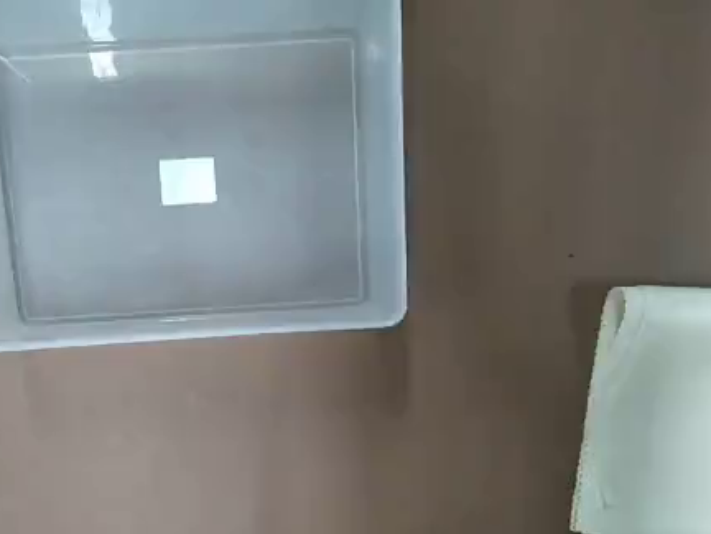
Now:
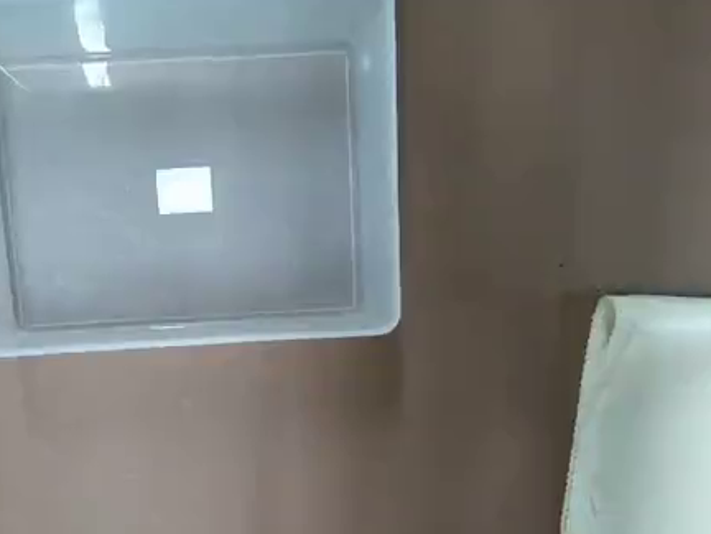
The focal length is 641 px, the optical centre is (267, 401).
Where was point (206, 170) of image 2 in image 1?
[210, 160]
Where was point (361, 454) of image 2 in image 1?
[368, 448]
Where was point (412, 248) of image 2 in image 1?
[419, 239]
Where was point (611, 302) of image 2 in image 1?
[621, 293]
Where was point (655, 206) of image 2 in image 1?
[669, 195]
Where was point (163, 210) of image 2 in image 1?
[166, 201]
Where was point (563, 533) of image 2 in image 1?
[573, 528]
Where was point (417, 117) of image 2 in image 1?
[424, 106]
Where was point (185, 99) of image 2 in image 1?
[188, 89]
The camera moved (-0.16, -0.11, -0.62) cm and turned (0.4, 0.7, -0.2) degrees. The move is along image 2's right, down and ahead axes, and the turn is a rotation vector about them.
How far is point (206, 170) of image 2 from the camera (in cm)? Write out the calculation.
Same point in image 1: (210, 160)
Lens distortion: small
With the camera's turn undone = (210, 160) rotated by (-0.4, -0.7, 0.2) degrees = (203, 165)
Shift in y = 165 - 170 = -5 px, too small to triangulate
Estimated depth: about 53.7 cm
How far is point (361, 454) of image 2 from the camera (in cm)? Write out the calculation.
Same point in image 1: (368, 448)
Lens distortion: small
With the camera's turn undone = (368, 448) rotated by (-0.4, -0.7, 0.2) degrees = (360, 453)
Shift in x = 360 - 361 = -1 px, too small to triangulate
Estimated depth: about 57.5 cm
